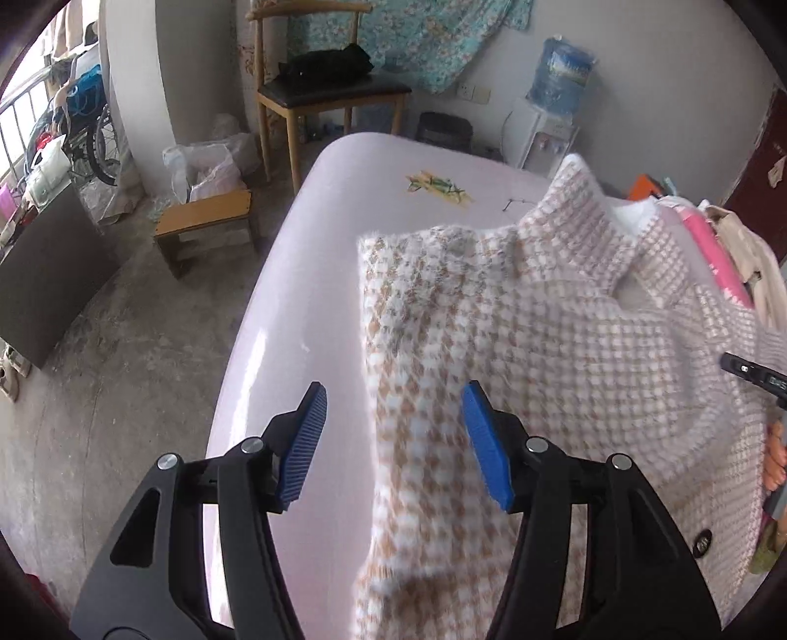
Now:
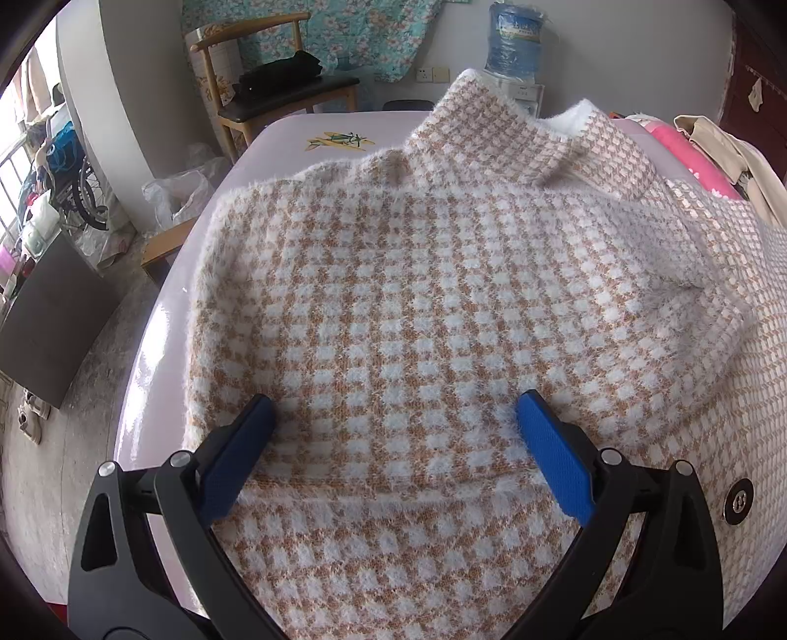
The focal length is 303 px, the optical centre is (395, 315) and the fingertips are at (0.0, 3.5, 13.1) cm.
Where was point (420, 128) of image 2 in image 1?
[536, 214]
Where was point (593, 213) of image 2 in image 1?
[669, 345]
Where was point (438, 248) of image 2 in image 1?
[576, 362]
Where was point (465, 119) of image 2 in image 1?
[571, 214]
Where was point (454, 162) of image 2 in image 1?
[558, 257]
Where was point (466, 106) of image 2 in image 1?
[573, 199]
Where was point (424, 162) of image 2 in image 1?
[536, 251]
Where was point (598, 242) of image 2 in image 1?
[668, 373]
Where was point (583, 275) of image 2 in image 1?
[654, 398]
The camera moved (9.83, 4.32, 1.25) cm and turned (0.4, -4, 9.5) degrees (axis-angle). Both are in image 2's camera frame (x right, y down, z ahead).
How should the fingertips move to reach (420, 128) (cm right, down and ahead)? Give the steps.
In image 1: (536, 214)
Lens distortion: too large to triangulate
Depth ≈ 20.4 cm
Right of the camera ≈ 2.0 cm
Down from the camera ≈ -14.5 cm
From the fingertips = (right, down, depth) - fingertips = (2.0, -14.5, 20.4) - (0.0, 3.5, 13.1) = (2.0, -18.0, 7.3) cm
Between the fingers? no
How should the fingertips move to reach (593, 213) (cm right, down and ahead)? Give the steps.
In image 1: (669, 345)
Lens distortion: too large to triangulate
Depth ≈ 15.4 cm
Right of the camera ≈ 12.6 cm
Down from the camera ≈ -6.4 cm
From the fingertips = (right, down, depth) - fingertips = (12.6, -6.4, 15.4) - (0.0, 3.5, 13.1) = (12.6, -9.9, 2.3) cm
Between the fingers? no
